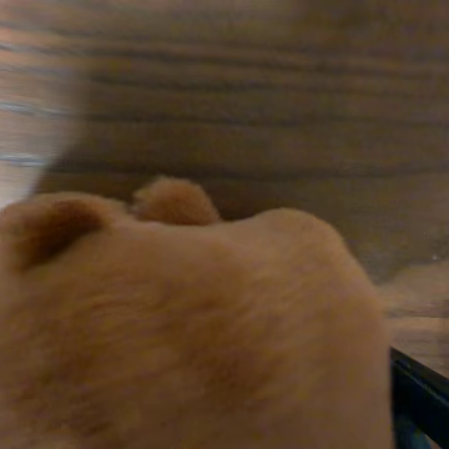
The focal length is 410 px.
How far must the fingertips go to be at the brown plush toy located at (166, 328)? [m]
0.023 meters

